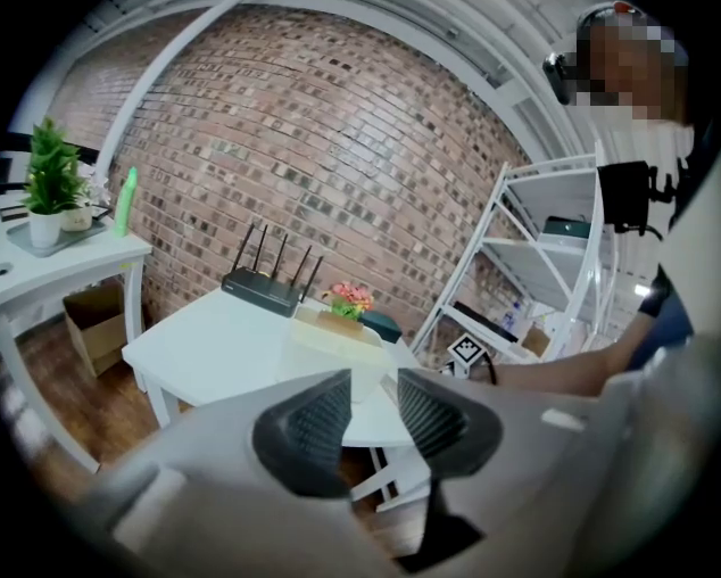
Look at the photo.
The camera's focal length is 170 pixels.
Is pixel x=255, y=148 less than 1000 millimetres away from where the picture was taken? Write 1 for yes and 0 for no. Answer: 1
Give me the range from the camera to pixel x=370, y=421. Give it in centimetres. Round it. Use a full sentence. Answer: Pixel x=370, y=421 lies at roughly 30 centimetres from the camera.
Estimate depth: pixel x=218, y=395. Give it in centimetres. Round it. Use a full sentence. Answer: The range from the camera to pixel x=218, y=395 is 20 centimetres.
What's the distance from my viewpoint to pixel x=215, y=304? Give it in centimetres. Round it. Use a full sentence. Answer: Pixel x=215, y=304 lies at roughly 38 centimetres from the camera.
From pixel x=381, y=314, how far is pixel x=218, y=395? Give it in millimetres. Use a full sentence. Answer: The 3D distance between pixel x=381, y=314 and pixel x=218, y=395 comes to 721 millimetres.
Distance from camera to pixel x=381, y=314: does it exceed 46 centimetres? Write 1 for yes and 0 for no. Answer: 1
